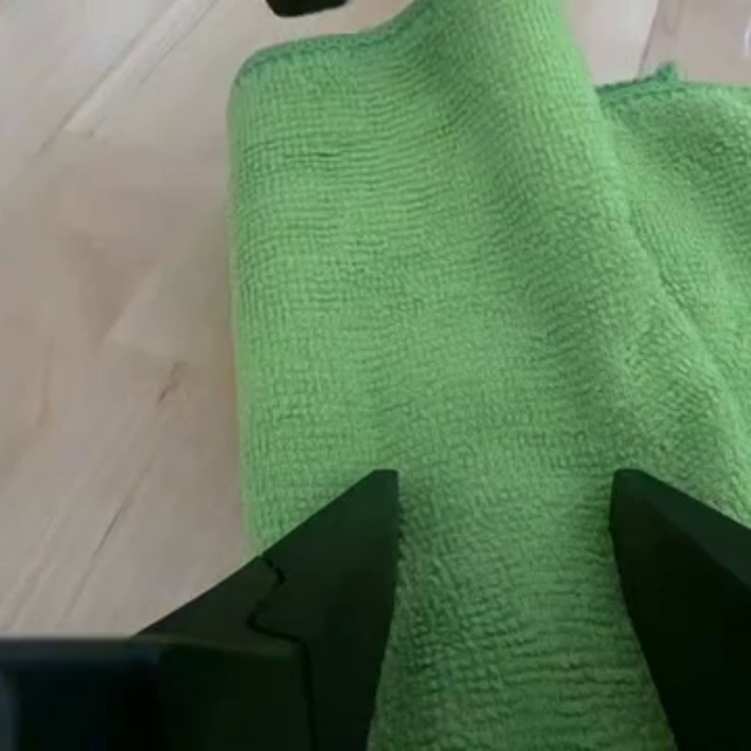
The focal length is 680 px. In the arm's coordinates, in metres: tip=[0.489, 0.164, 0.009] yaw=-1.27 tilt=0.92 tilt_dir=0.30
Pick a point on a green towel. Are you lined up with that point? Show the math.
Green towel: at (570, 272)
Going straight down, the gripper lands at: (514, 506)
Offset right in the picture ≈ 0.012 m
Offset up in the picture ≈ 0.045 m
Picture right, in the arm's axes = (cos(yaw), sin(yaw)) = (cos(-1.27), sin(-1.27)) = (0.296, -0.955)
Picture up, in the arm's axes = (-sin(yaw), cos(yaw)) = (0.955, 0.296)
Move = offset right × picture right + offset up × picture up = 0.012 × (0.296, -0.955) + 0.045 × (0.955, 0.296) = (0.047, 0.002) m
Target = tip + move = (0.489, 0.164) + (0.047, 0.002) = (0.536, 0.166) m
Distance to move = √(0.047² + 0.002²) = 0.047 m
Lined up (within 0.02 m)? 0.047 ≥ 0.02, so no
